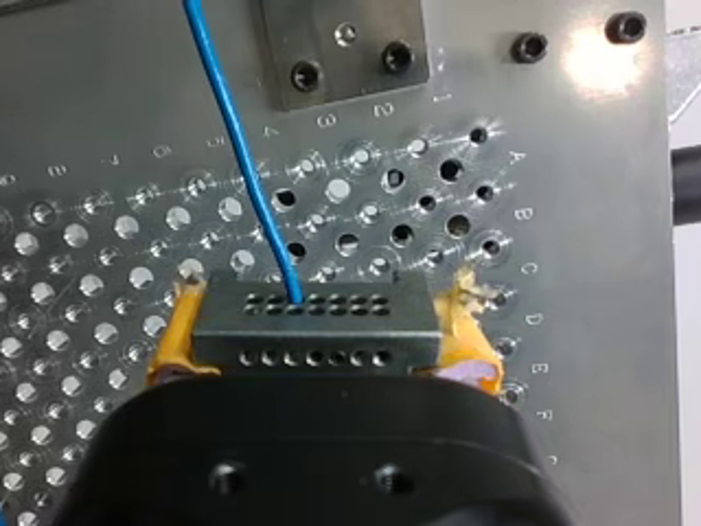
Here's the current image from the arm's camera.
### Let me know the depth of the connector at (x=309, y=314). In m, please. Tell me briefly.
The depth at the connector at (x=309, y=314) is 0.117 meters.

### Tell me how far into the scene point (x=662, y=356) sits, measured from the camera. In m, please. Tell me briefly.
The depth at point (x=662, y=356) is 0.250 meters.

### I'd like the distance from the camera to point (x=408, y=207). In m, please. Tell me briefly.
The z-distance from the camera to point (x=408, y=207) is 0.237 meters.

### between point (x=614, y=318) and point (x=410, y=437) which is further from camera
Use a full sentence.
Of the two, point (x=614, y=318) and point (x=410, y=437), the farther is point (x=614, y=318).

### Work out how far point (x=301, y=193) is from the camera's viewpoint. In m, please. Tell me briefly.
Point (x=301, y=193) appears at a camera distance of 0.237 meters.

